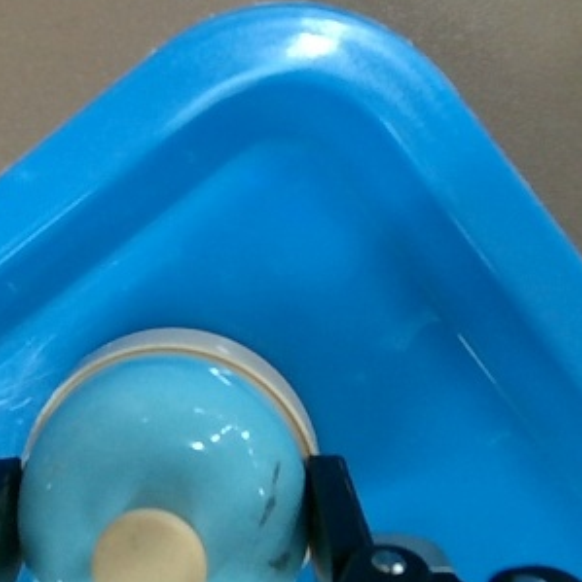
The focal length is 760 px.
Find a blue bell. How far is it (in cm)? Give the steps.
Pixel: (164, 514)
Opposite edges: (25, 486), (302, 507)
Apparent span = √((302 - 25)² + (507 - 486)²) = 278 px
Physical span ≈ 5.1 cm
Distance = focal length · physical span / apparent span = 760 · 5.1 / 278 = 13.9 cm
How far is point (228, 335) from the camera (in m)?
0.17
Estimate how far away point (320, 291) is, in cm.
16.8
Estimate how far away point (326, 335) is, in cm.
16.8
